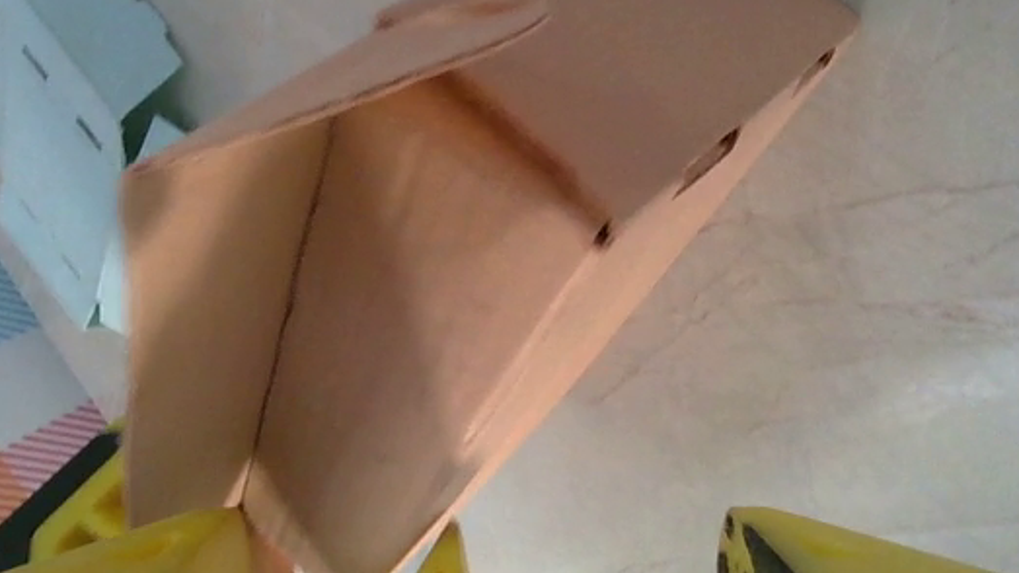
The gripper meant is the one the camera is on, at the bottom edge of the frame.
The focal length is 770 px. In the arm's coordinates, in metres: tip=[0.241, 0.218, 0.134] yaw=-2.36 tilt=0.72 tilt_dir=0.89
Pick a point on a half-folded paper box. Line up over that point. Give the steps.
Half-folded paper box: pixel (499, 277)
Where the gripper would land: (834, 204)
Error right in the picture ≈ -0.011 m
Error up in the picture ≈ 0.026 m (as if seen from straight overhead; perspective puts the point's pixel below the landing spot)
Picture right, in the arm's axes = (cos(yaw), sin(yaw)) = (cos(-2.36), sin(-2.36)) = (-0.710, -0.704)
Picture up, in the arm's axes = (-sin(yaw), cos(yaw)) = (0.704, -0.710)
Move = error right × picture right + error up × picture up = -0.011 × (-0.710, -0.704) + 0.026 × (0.704, -0.710) = (0.026, -0.011) m
Target = tip + move = (0.241, 0.218) + (0.026, -0.011) = (0.267, 0.207) m
Distance to move = √(0.026² + (-0.011)²) = 0.028 m
Lined up before the move (within 0.02 m)? 0.028 ≥ 0.02, so no
